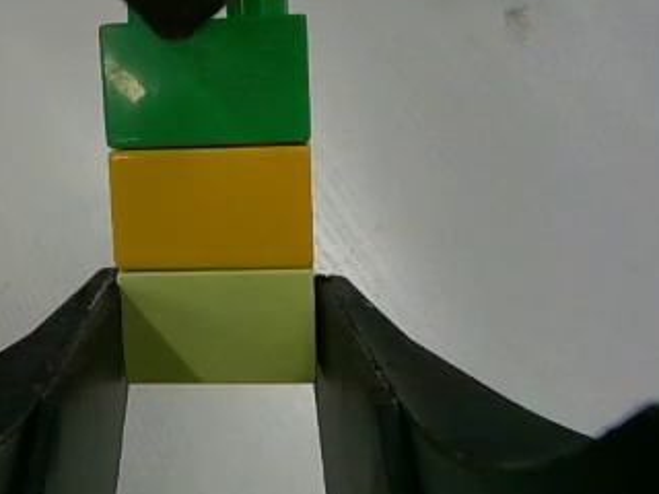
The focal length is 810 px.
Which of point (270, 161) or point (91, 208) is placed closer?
point (270, 161)

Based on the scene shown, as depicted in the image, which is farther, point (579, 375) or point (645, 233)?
point (645, 233)

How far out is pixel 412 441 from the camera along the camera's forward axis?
0.076m

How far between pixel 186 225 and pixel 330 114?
9.45 inches

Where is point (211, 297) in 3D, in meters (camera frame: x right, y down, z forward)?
(-0.019, 0.008, 0.130)

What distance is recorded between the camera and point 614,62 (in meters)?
0.393

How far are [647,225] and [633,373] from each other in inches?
2.60

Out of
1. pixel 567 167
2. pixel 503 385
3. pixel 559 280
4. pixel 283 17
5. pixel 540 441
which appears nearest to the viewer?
pixel 540 441

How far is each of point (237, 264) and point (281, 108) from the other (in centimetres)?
2.6

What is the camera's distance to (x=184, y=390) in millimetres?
301

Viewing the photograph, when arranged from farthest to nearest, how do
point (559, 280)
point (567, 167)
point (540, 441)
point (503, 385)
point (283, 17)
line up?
point (567, 167) > point (559, 280) > point (503, 385) > point (283, 17) > point (540, 441)

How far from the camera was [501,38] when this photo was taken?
15.35 inches

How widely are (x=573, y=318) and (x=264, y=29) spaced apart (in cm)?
24.8

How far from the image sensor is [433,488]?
0.065 m

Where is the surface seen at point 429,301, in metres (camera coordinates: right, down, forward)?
(0.038, 0.021, 0.330)

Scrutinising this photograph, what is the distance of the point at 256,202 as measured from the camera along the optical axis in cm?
12.6

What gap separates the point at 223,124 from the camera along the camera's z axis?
0.122 metres

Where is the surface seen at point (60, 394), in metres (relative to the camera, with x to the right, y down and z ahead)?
(-0.030, 0.016, 0.088)

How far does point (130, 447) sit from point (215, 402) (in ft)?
0.112

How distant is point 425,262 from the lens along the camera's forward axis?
33.7 cm

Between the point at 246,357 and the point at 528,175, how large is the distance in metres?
0.253

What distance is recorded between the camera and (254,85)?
0.398 feet

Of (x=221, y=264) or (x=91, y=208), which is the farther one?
(x=91, y=208)
